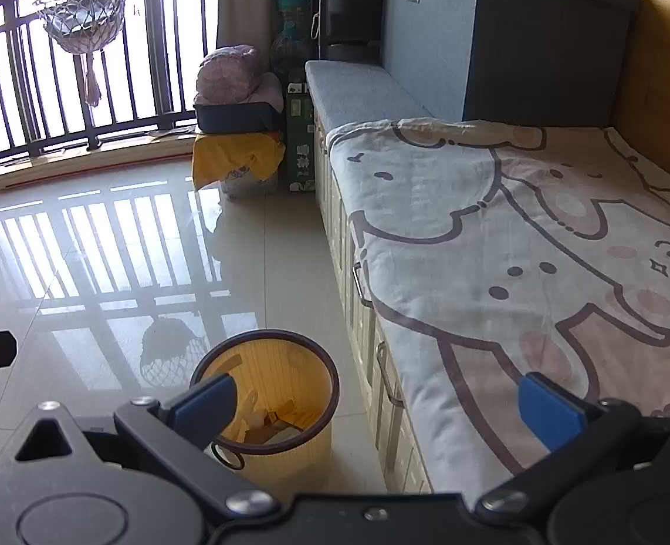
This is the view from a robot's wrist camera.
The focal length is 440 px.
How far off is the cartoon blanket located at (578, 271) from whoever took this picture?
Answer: approximately 0.43 meters
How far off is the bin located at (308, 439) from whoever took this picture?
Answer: approximately 0.60 meters
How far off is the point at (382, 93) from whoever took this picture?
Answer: approximately 0.98 meters
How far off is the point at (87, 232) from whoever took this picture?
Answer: approximately 1.56 meters
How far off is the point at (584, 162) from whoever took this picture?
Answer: approximately 0.66 meters
